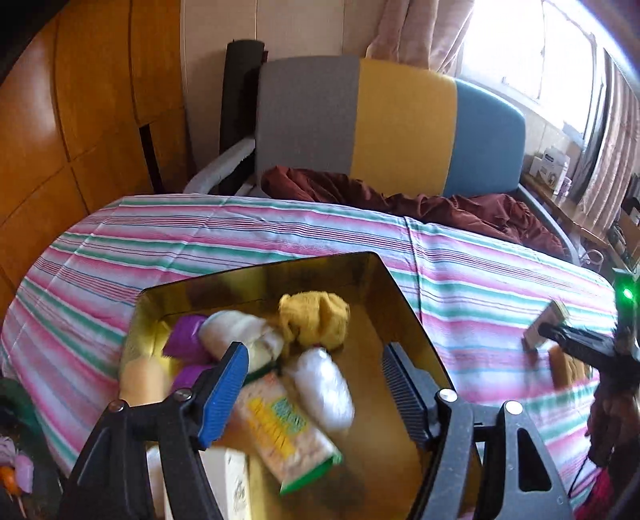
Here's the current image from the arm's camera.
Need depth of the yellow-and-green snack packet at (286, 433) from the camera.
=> ~16.1 centimeters
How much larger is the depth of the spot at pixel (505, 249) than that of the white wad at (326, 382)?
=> ~20.1 centimeters
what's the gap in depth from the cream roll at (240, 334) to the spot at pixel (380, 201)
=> ~26.4 centimeters
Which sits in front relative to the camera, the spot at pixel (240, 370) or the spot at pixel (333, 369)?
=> The spot at pixel (240, 370)
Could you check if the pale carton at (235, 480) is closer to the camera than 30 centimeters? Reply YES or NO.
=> YES
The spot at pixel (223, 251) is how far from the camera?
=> ~34.3 centimeters
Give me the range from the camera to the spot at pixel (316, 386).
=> ~18.0 centimeters
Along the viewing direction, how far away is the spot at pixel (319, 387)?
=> ~18.0 centimeters
